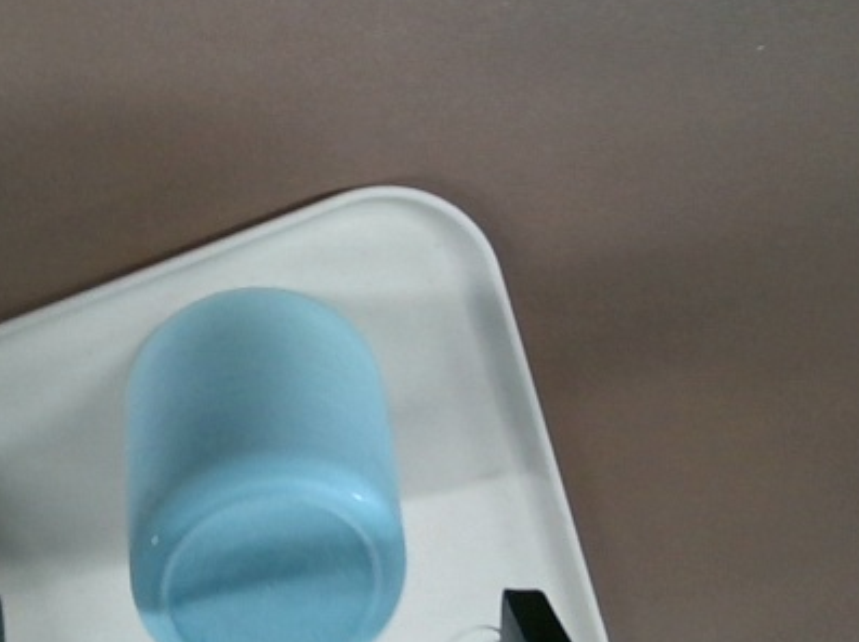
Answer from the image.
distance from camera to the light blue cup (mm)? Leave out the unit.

166

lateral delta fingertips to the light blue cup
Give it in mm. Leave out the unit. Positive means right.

2

